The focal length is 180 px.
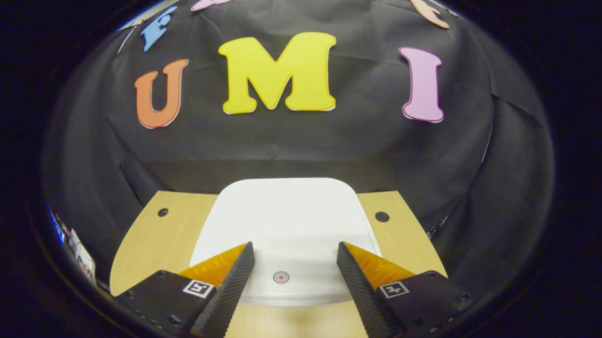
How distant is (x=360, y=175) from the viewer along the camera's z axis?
0.603 metres

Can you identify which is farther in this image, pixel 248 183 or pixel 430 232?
pixel 430 232

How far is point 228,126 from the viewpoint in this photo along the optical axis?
522 millimetres

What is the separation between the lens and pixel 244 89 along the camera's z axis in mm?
455

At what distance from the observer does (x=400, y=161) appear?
1.827 ft

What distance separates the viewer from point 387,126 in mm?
481

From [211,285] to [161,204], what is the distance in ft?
2.551

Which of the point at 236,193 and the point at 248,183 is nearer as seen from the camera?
the point at 236,193

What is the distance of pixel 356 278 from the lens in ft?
0.294

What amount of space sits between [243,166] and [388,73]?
0.602m

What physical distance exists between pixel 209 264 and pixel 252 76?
52.7cm

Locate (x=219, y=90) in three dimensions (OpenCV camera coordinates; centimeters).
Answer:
(-26.1, -29.2, 45.5)

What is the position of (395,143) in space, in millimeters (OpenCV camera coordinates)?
(321, -103, 512)

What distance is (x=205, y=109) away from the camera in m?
0.484

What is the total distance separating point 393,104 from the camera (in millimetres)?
436

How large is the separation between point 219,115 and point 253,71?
202mm

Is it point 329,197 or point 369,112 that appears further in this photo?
point 369,112

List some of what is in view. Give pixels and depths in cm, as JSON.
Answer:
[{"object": "white lid", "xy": [287, 219], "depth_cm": 20.5}]
